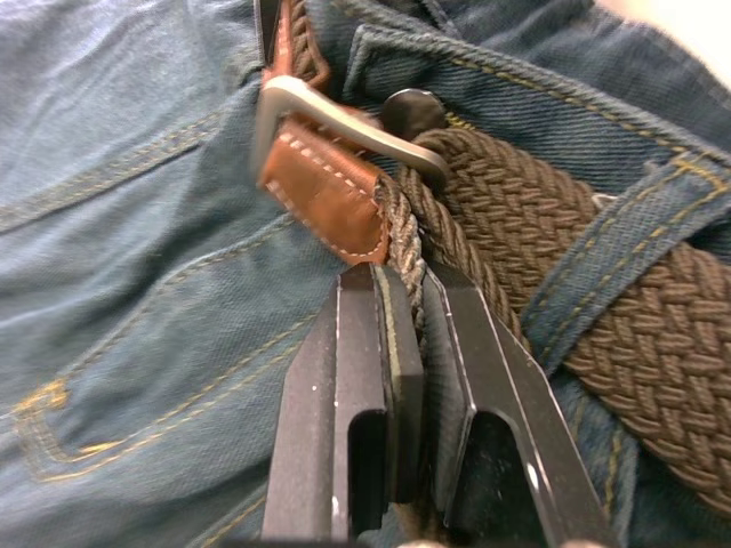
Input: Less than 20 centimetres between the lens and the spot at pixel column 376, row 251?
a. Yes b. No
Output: a
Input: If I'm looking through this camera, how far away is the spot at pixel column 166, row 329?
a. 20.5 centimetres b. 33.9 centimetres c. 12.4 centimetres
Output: c
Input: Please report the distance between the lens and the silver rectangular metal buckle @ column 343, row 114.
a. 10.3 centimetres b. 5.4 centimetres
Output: a
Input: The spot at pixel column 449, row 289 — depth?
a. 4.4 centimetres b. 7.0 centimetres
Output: b
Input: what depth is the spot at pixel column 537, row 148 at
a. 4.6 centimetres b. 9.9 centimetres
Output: b
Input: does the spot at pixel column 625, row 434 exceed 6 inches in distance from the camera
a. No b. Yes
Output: a
